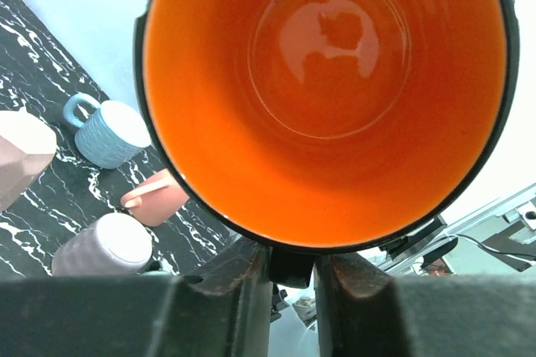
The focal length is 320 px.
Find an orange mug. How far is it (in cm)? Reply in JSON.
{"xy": [324, 104], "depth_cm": 13.5}
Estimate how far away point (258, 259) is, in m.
0.092
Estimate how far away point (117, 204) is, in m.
0.558
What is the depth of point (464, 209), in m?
0.814
